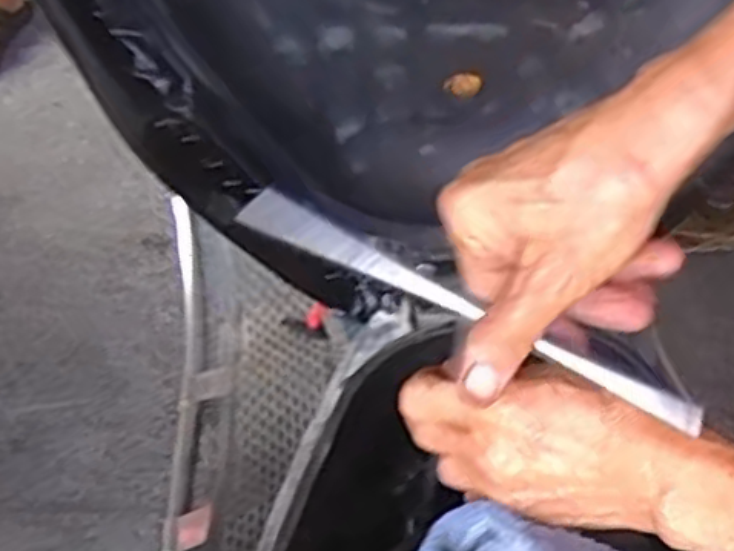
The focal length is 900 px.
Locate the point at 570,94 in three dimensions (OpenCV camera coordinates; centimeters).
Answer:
(11.3, -10.0, 48.8)

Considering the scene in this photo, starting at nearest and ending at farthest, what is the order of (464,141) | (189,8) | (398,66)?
(189,8)
(398,66)
(464,141)

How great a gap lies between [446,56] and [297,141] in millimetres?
87

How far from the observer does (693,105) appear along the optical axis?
29.7 centimetres

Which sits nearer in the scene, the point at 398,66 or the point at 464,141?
the point at 398,66

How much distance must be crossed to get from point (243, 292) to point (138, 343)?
42.0cm

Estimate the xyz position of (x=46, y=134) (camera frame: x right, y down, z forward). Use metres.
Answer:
(-0.537, -0.242, 1.727)

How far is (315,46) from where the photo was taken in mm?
448

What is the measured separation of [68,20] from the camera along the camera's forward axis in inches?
14.66

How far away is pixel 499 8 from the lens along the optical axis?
0.435 m

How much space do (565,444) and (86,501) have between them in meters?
0.950

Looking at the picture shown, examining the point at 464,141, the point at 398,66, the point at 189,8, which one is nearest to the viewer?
the point at 189,8

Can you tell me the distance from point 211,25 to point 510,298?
0.188 metres

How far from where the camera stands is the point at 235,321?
98.4 cm

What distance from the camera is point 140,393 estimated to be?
51.17 inches

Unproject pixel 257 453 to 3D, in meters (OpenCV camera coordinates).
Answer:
(-0.093, 0.161, 0.839)

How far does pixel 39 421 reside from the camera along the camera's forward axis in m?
1.288

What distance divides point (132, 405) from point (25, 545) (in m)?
0.213

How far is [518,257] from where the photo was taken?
0.326m

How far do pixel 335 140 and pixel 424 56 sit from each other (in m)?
0.066

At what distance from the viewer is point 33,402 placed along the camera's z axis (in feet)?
4.300
